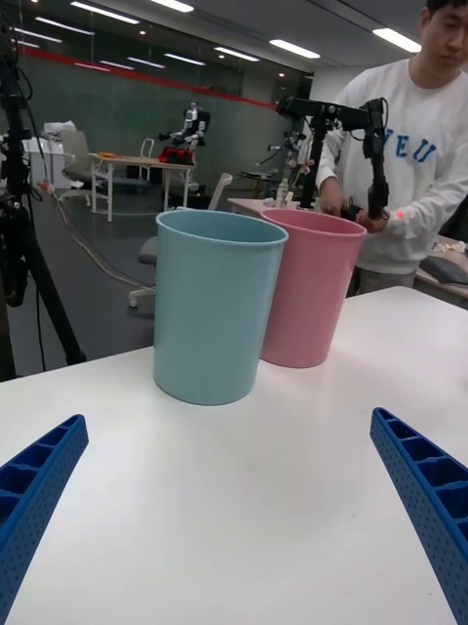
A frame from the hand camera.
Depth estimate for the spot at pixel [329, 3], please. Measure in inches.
150.7 in.
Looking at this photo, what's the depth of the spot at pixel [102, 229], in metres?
3.832 m.
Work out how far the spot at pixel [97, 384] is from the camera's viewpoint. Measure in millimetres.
460 mm.
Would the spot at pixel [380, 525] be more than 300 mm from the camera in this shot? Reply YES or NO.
YES.
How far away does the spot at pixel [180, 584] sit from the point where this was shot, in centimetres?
27.9 cm.
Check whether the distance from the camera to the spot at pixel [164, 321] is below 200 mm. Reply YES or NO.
NO.
